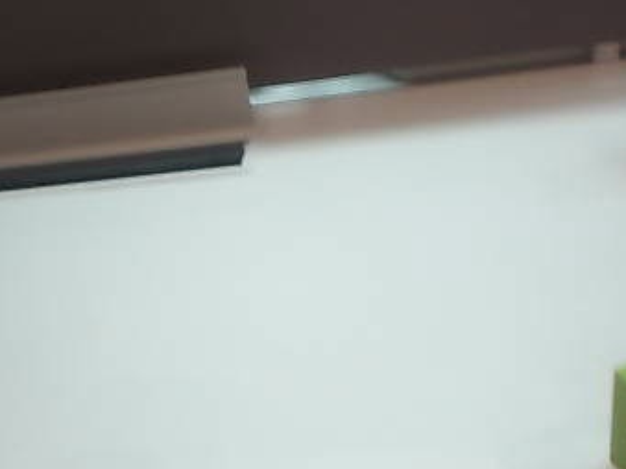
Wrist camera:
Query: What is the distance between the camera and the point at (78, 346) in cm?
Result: 49.1
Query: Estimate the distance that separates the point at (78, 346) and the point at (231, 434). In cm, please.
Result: 13.5
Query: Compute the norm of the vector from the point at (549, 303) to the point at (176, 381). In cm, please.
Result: 20.7
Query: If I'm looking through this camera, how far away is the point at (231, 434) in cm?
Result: 40.4
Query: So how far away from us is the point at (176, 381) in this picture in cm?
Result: 44.7
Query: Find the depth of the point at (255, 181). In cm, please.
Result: 65.7
